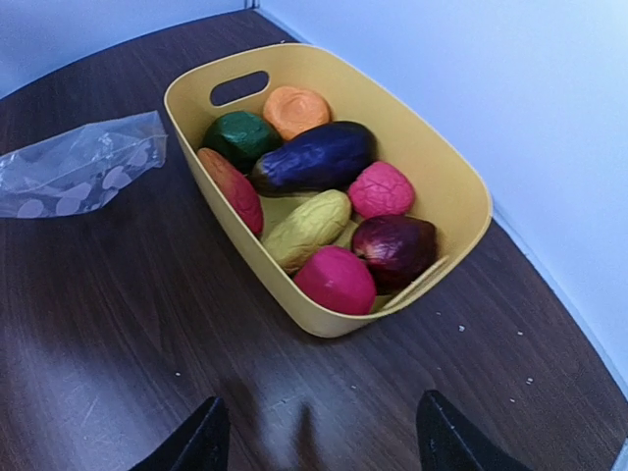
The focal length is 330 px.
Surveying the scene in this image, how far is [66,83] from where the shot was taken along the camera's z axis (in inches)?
17.87

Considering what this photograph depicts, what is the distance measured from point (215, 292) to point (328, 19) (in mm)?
523

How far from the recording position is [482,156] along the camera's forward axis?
42.3 centimetres

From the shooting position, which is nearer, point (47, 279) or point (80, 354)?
point (80, 354)

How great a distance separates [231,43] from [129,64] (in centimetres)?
20.1

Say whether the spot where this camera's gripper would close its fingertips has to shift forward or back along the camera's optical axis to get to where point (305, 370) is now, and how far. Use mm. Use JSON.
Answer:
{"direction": "forward", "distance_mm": 198}

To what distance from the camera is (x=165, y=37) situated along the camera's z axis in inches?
21.81

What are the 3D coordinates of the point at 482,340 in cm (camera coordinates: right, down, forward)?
(18.2, 11.9, 32.8)

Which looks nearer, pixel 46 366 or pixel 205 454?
pixel 205 454

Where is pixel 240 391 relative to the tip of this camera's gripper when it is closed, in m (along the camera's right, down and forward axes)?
(-0.072, 0.087, 0.179)

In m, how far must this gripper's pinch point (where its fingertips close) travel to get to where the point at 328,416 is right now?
0.210

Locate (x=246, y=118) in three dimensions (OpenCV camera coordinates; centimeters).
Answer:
(-8.1, -13.0, 35.6)

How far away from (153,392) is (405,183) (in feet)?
1.064

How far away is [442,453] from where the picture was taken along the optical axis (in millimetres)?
71

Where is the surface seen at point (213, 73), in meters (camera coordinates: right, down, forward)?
(-0.117, -0.177, 0.327)

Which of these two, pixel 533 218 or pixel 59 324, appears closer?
pixel 59 324

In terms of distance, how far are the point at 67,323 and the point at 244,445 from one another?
21.7 cm

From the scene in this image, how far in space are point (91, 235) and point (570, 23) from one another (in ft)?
1.924

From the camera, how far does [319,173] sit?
0.348 meters

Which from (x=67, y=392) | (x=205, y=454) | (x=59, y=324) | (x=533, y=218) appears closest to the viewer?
(x=205, y=454)

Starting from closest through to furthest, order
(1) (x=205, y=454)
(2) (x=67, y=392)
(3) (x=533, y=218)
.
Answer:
1. (1) (x=205, y=454)
2. (2) (x=67, y=392)
3. (3) (x=533, y=218)

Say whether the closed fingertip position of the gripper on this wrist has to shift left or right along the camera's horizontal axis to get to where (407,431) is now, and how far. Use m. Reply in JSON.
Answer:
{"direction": "right", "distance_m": 0.083}

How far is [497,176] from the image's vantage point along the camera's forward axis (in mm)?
416

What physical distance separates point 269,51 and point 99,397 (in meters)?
0.413

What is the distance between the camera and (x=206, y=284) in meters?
0.318

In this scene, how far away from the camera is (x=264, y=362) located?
11.35 inches

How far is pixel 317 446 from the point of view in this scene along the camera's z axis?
0.834 feet
